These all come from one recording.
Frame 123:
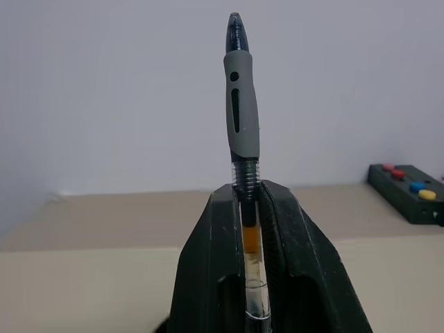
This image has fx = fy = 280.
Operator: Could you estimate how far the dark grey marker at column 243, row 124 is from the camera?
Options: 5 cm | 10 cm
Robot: 10 cm
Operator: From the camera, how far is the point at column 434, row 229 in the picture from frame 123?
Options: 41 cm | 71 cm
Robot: 41 cm
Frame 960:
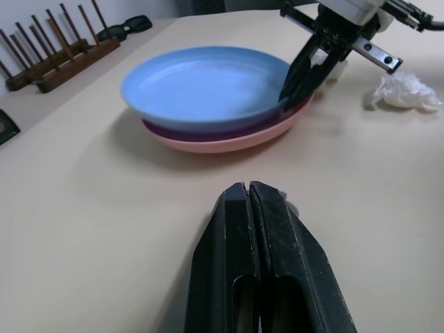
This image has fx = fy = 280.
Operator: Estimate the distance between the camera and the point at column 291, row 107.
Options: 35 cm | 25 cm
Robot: 25 cm
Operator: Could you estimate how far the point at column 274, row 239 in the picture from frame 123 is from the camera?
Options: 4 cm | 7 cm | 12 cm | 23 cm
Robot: 7 cm
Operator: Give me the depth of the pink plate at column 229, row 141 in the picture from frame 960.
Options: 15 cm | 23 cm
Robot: 23 cm
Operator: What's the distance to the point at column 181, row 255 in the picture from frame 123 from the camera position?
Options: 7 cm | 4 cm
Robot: 7 cm
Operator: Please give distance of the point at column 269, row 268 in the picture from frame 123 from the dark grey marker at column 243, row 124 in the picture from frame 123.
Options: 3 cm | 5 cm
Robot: 5 cm
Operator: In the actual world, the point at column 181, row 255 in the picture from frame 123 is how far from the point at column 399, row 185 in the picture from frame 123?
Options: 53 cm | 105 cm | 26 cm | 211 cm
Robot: 53 cm
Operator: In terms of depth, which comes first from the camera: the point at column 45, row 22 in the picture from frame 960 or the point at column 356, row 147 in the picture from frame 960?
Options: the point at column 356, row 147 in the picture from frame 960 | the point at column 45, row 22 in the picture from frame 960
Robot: the point at column 356, row 147 in the picture from frame 960
